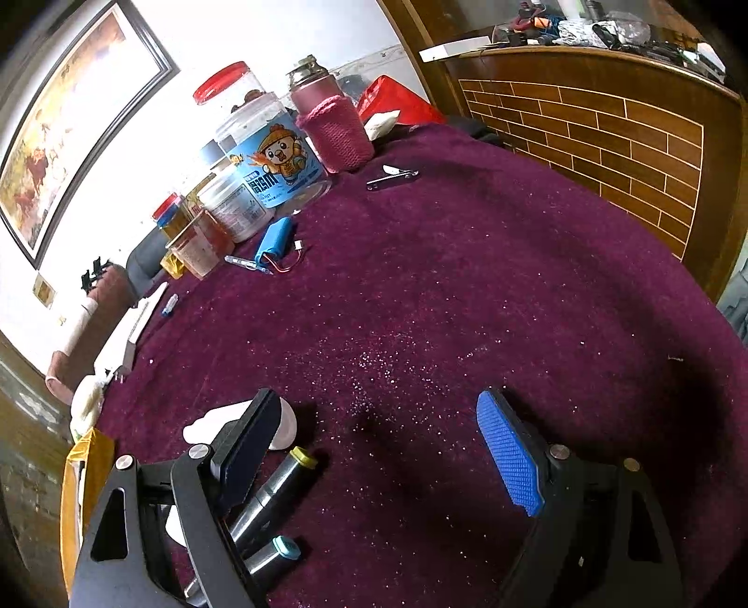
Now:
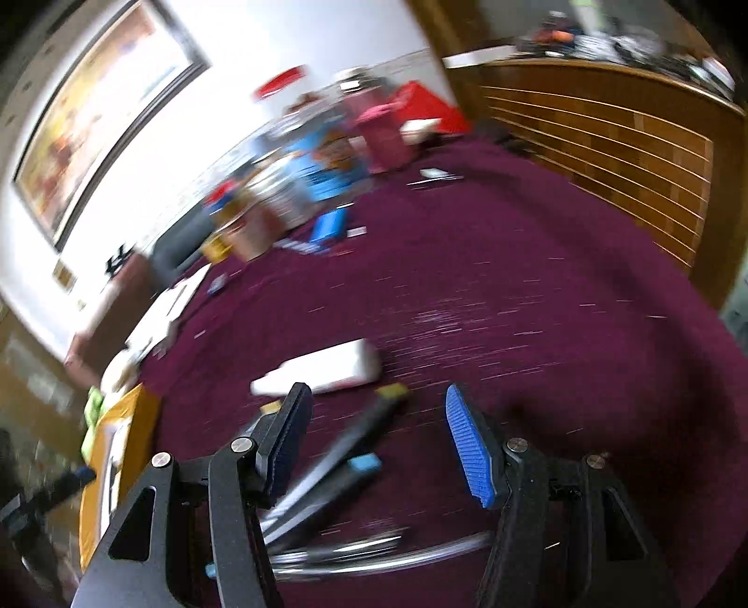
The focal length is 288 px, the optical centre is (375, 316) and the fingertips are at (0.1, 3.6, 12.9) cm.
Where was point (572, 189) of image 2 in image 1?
[551, 182]
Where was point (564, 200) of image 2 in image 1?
[542, 195]
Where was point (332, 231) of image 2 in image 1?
[275, 243]
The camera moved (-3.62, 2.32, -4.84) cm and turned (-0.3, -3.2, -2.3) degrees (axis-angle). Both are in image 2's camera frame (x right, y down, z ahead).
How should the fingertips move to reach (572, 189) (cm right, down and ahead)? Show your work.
In image 1: (551, 182)
Lens distortion: too large to triangulate
Estimated depth: about 21.6 cm
Right of the camera: about 19.5 cm
Down from the camera: about -12.6 cm
From the fingertips = (right, down, depth) - fingertips = (19.5, -12.6, 21.6) - (0.1, 3.6, 12.9) = (19.4, -16.2, 8.7) cm
Between the fingers? no
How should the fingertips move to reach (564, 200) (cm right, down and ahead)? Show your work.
In image 1: (542, 195)
Lens distortion: too large to triangulate
Estimated depth: about 21.3 cm
Right of the camera: about 17.8 cm
Down from the camera: about -10.9 cm
From the fingertips = (right, down, depth) - fingertips = (17.8, -10.9, 21.3) - (0.1, 3.6, 12.9) = (17.7, -14.5, 8.4) cm
Between the fingers? no
